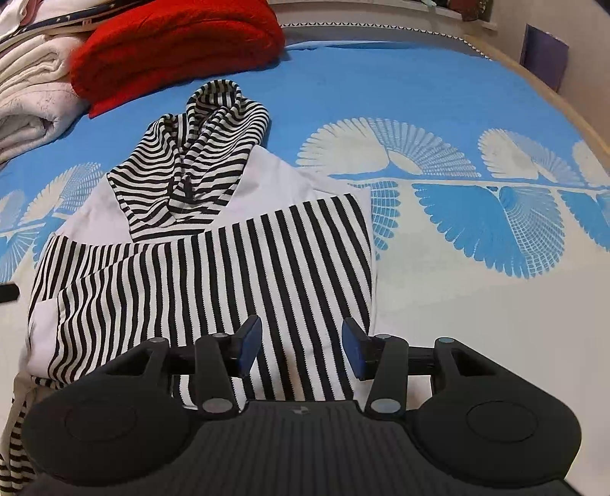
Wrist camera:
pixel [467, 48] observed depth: 73.5 centimetres
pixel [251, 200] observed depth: 33.3 centimetres
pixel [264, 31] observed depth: 50.6 centimetres
